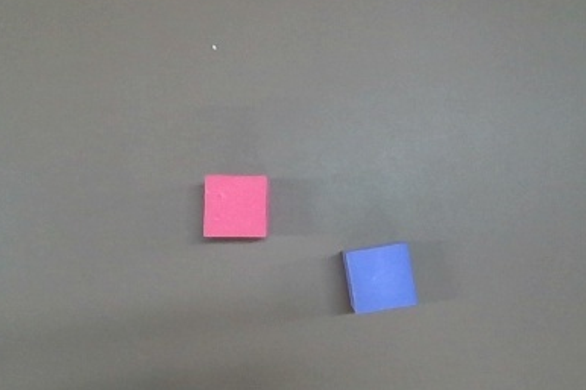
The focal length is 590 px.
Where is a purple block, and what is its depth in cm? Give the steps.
Pixel: (381, 279)
Edge pixels: (348, 283), (411, 273)
Span in pixels = √((411 - 348)² + (283 - 273)²) = 64 px
Real span ≈ 6.0 cm
Distance from the camera = focal length × real span / span in pixels = 590 × 6.0 / 64 = 55.3 cm
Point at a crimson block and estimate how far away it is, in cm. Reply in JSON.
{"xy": [236, 205], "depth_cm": 56.0}
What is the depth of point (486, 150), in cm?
61.8
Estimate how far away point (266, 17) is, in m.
0.62
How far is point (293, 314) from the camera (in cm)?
61.7
